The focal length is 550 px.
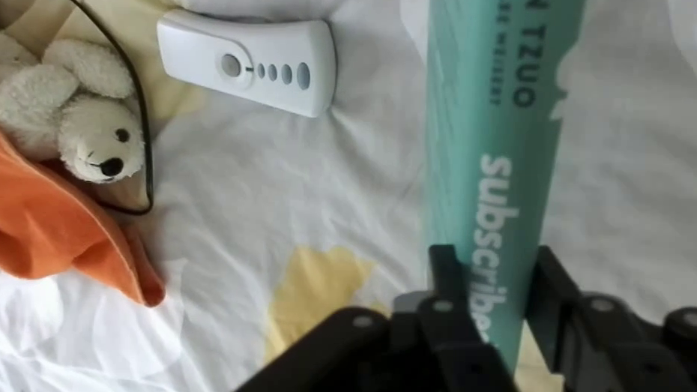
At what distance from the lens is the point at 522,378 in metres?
0.400

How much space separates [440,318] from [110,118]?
1.216ft

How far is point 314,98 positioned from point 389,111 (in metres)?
0.050

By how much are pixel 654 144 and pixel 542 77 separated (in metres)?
0.239

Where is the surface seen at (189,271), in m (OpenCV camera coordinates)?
(-0.140, 0.068, 0.497)

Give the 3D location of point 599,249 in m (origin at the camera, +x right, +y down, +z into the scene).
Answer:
(0.163, 0.034, 0.345)

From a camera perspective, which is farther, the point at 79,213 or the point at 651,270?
the point at 79,213

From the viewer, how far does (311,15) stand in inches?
14.33

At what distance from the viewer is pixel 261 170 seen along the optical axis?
426mm

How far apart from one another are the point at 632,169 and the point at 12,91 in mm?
431

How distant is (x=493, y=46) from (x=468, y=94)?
0.50 inches

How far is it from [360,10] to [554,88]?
253mm

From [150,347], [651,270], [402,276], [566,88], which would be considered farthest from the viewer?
[150,347]

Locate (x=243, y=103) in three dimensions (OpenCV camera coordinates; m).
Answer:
(-0.076, -0.067, 0.410)

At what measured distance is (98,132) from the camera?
0.418 metres

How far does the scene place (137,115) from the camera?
445 millimetres

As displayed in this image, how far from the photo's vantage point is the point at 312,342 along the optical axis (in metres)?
0.111

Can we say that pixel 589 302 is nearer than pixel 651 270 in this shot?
Yes

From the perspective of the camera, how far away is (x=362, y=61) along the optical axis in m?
0.362

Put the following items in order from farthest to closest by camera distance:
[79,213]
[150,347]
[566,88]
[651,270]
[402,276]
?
[150,347] → [79,213] → [402,276] → [651,270] → [566,88]

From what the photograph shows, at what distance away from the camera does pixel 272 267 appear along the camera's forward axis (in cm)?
46.0

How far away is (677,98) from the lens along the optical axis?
0.985 feet

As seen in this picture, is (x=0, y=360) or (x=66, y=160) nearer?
(x=66, y=160)
